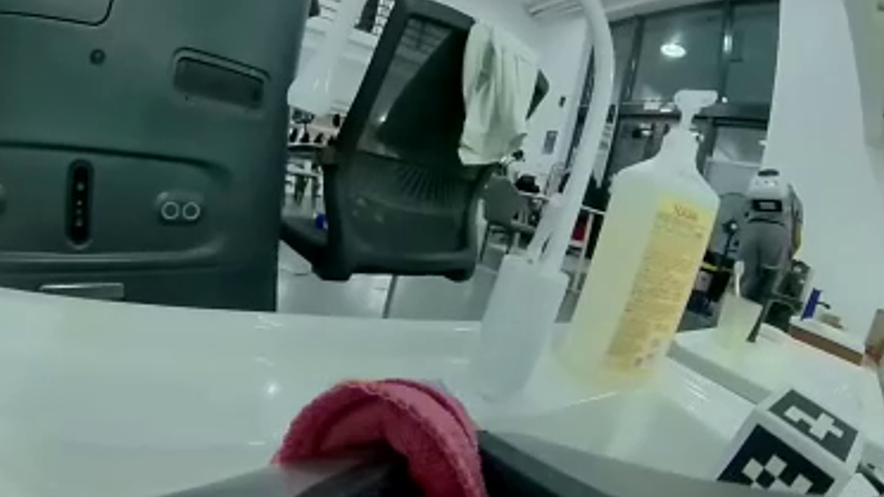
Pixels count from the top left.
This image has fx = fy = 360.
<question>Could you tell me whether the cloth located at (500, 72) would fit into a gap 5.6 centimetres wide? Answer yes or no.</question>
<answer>no</answer>
